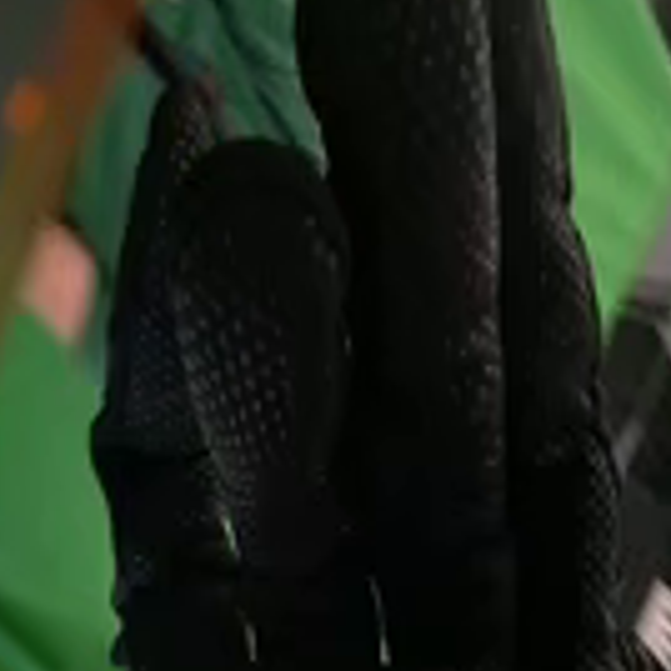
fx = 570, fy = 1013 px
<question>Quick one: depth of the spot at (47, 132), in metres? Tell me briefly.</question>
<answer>Approximately 0.35 m.</answer>
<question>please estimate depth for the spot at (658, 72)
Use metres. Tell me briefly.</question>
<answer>About 1.40 m from the camera.</answer>
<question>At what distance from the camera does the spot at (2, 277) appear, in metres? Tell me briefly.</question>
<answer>0.37 m.</answer>
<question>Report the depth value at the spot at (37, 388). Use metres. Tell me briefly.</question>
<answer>Close to 1.29 m.</answer>
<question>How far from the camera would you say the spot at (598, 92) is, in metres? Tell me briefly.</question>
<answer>Maybe 1.39 m.</answer>
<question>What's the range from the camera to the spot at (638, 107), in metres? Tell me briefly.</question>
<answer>Estimated at 1.42 m.</answer>
